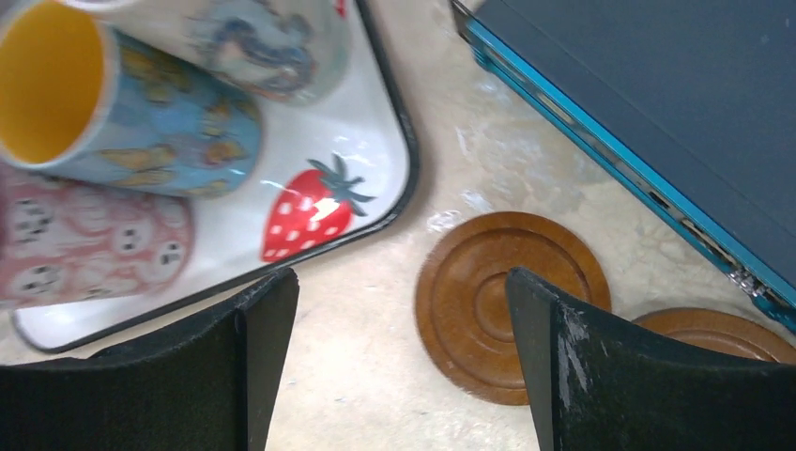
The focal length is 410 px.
**In terms of the image's left and right, which way does the pink ghost-print cup at (98, 240) go to reach the strawberry-print tray at (327, 190)?**
right

**in the frame, does the coaster at (507, 240) sit left or right of the pink ghost-print cup at (98, 240)?**
right

**Along the gripper's pointing axis, does a displacement of 0.23 m leave the fingertips short of the plane level with the strawberry-print tray at (327, 190)? Write 1 for yes and 0 for no.**
0

